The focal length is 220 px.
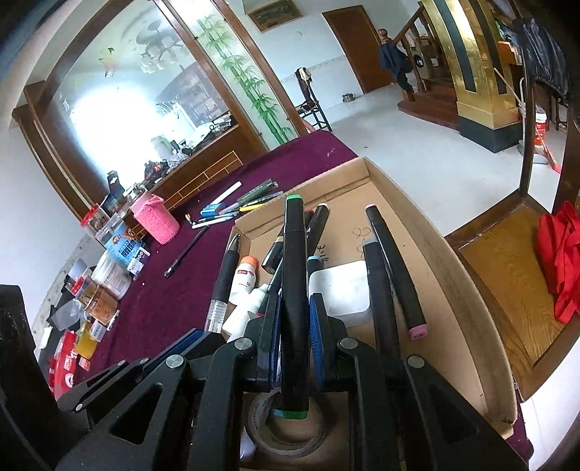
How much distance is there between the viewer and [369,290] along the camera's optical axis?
0.144 m

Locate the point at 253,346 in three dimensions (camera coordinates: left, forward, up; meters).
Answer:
(0.014, 0.078, -0.039)

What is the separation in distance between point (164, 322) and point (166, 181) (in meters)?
1.070

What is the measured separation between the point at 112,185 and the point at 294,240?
155.7cm

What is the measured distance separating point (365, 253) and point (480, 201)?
54.33 inches

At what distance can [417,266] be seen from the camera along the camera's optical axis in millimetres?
164

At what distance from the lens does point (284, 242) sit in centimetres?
14.2

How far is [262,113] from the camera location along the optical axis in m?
1.131

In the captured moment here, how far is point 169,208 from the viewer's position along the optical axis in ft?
3.958

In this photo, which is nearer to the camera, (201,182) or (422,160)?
(201,182)

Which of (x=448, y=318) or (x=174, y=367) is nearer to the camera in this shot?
(x=174, y=367)

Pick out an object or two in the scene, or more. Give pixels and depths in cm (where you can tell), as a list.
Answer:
- wooden chair (508, 275)
- tape roll (286, 431): 12.3 cm
- black marker (293, 275): 12.6 cm

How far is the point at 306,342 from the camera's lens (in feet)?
0.345

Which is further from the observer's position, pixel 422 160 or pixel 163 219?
pixel 422 160

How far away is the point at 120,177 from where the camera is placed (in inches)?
48.28

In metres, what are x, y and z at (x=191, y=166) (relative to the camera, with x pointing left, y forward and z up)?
(0.553, 1.096, 0.434)

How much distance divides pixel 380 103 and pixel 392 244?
384.4 centimetres

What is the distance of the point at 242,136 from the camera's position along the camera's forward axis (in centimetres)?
107.9
